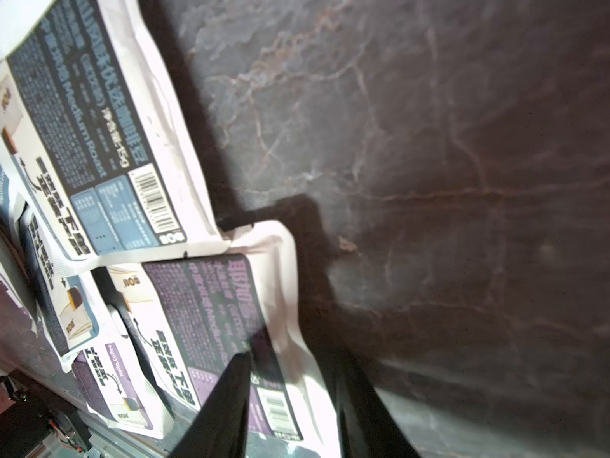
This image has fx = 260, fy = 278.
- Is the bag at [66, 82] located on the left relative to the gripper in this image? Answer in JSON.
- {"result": true}
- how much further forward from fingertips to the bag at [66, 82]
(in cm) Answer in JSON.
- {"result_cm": 3.4}
